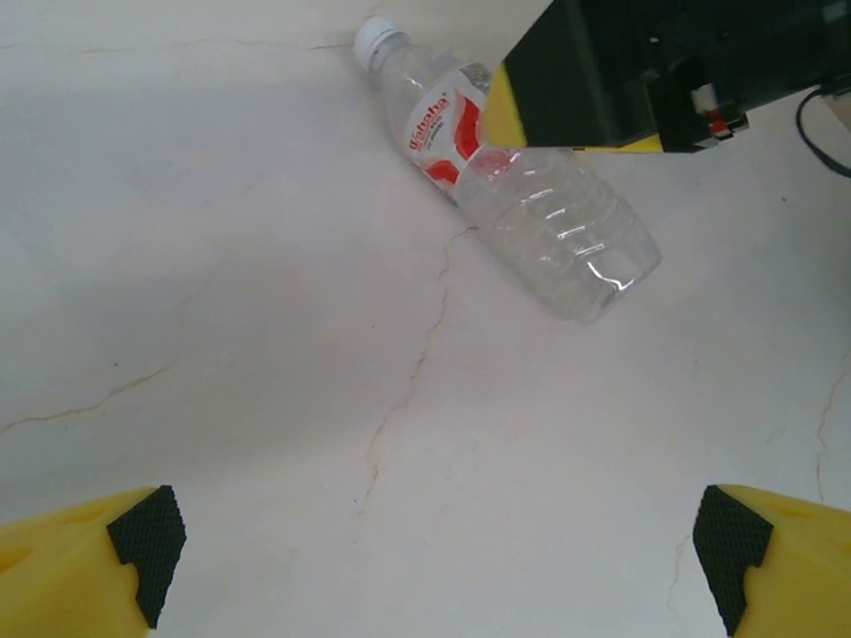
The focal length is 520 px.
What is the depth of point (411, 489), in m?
0.25
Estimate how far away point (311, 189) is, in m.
0.31
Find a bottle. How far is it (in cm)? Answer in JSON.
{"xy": [527, 192], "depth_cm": 30.5}
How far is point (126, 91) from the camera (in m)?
0.30
